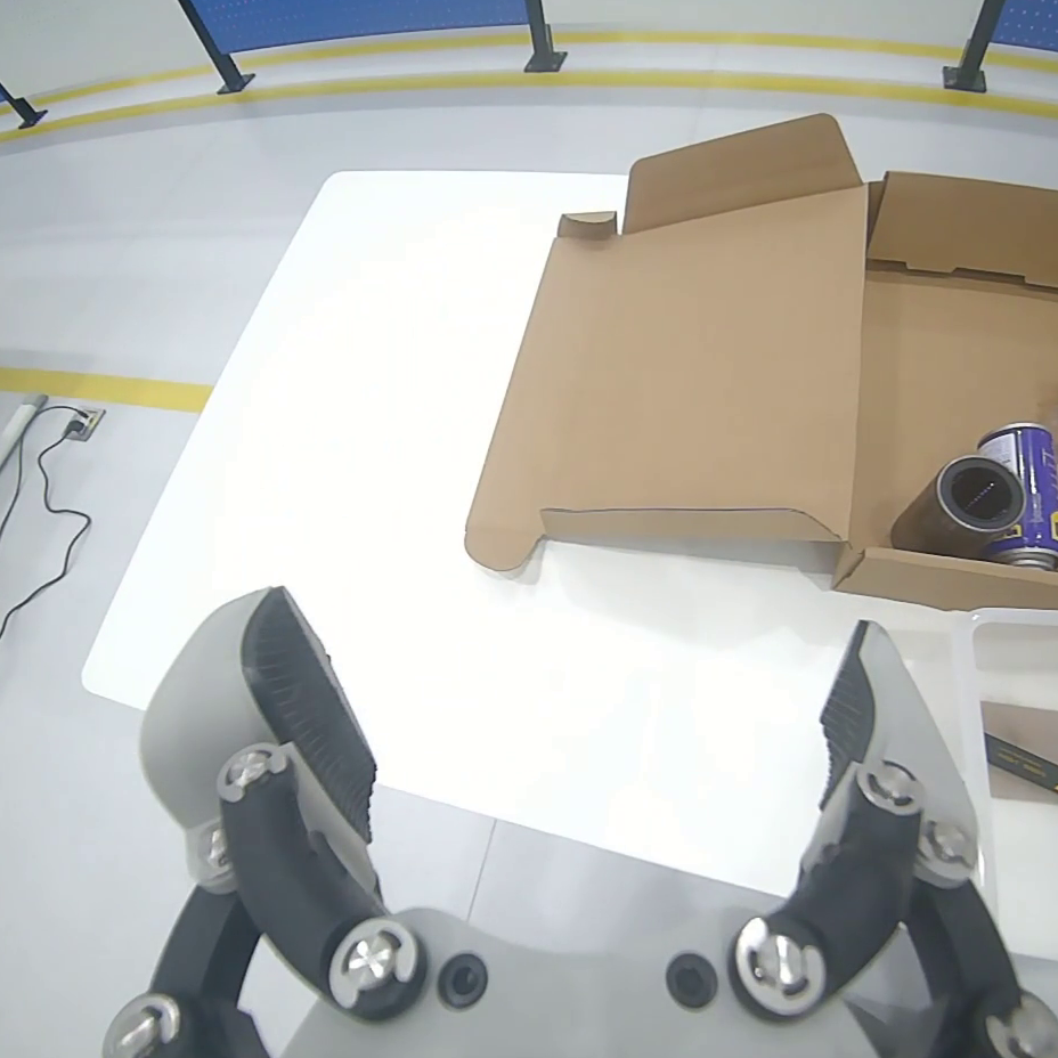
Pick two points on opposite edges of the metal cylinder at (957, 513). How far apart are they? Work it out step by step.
Physical size: about 4.6 cm
Opposite edges: (927, 486), (989, 541)
Size in pixels = sqrt((989 - 927)^2 + (541 - 486)^2) = 83 px
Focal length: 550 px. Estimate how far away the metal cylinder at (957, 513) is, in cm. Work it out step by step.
Distance from the camera = focal length * physical size / size in pixels = 550 * 4.6 / 83 = 30.5 cm
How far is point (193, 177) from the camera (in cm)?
201.4
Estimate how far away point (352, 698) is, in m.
0.401
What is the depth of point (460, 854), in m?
1.040
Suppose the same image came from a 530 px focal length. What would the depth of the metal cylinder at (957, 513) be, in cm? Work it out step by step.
Distance from the camera = focal length * physical size / size in pixels = 530 * 4.6 / 83 = 29.4 cm
